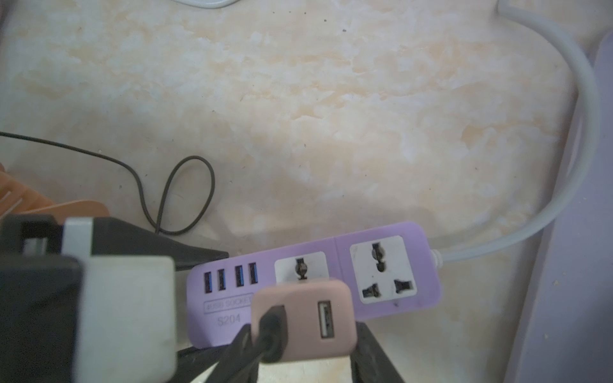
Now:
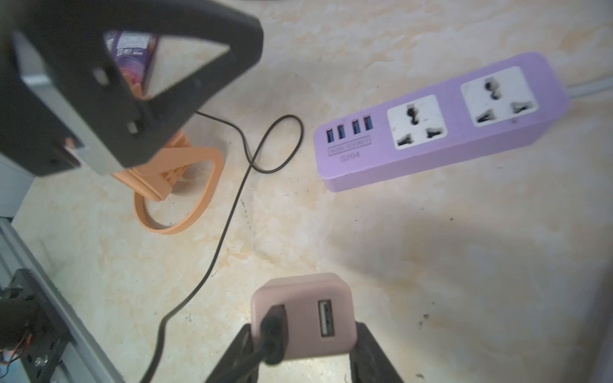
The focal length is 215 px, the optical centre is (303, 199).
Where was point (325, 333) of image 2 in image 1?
moved
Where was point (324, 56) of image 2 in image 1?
[248, 95]
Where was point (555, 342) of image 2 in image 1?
out of view
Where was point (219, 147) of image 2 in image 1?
[103, 191]
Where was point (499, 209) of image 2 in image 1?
hidden
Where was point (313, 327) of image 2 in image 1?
moved
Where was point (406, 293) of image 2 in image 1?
out of view
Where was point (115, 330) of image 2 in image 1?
out of view
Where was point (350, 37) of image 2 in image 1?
[277, 78]
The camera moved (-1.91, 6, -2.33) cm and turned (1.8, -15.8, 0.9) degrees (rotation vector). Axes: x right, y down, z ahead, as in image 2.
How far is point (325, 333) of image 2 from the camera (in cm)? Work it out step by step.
In image 1: it moved, so can't triangulate
Depth ≈ 8.2 cm
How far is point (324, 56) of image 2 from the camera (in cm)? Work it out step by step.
In image 1: (248, 95)
Lens distortion: small, but non-square pixels can throw off triangulation
Depth ≈ 22.8 cm
